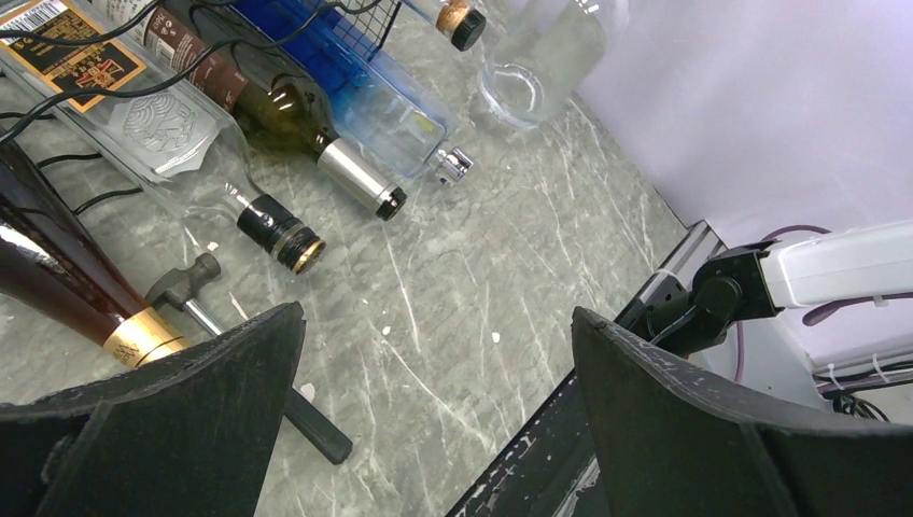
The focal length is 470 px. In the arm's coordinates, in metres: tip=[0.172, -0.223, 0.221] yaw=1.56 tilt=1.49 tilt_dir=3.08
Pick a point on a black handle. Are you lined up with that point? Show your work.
Black handle: at (314, 425)
Going straight down, the gripper lands at: (284, 441)
Gap right in the image ~ 0.015 m
Gap up in the image ~ 0.009 m
Image right, in the arm's axes = (cos(yaw), sin(yaw)) = (cos(1.56), sin(1.56)) = (0.011, 1.000)
Image up, in the arm's axes = (-sin(yaw), cos(yaw)) = (-1.000, 0.011)
Move = gap right * image right + gap up * image up = 0.015 * (0.011, 1.000) + 0.009 * (-1.000, 0.011) = (-0.009, 0.015) m
Goal = tip + move = (0.172, -0.223) + (-0.009, 0.015) = (0.163, -0.208) m
Length of the move = sqrt((-0.009)**2 + 0.015**2) = 0.017 m
Lined up (within 0.02 m)? 0.017 < 0.02, so yes
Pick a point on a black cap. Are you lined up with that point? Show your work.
Black cap: at (388, 210)
Going straight down, the gripper lands at: (284, 441)
Gap right in the image ~ 0.029 m
Gap up in the image ~ 0.159 m
Image right, in the arm's axes = (cos(yaw), sin(yaw)) = (cos(1.56), sin(1.56)) = (0.011, 1.000)
Image up, in the arm's axes = (-sin(yaw), cos(yaw)) = (-1.000, 0.011)
Move = gap right * image right + gap up * image up = 0.029 * (0.011, 1.000) + 0.159 * (-1.000, 0.011) = (-0.159, 0.031) m
Goal = tip + move = (0.172, -0.223) + (-0.159, 0.031) = (0.013, -0.192) m
Length of the move = sqrt((-0.159)**2 + 0.031**2) = 0.162 m
Lined up (within 0.02 m)? 0.162 >= 0.02, so no
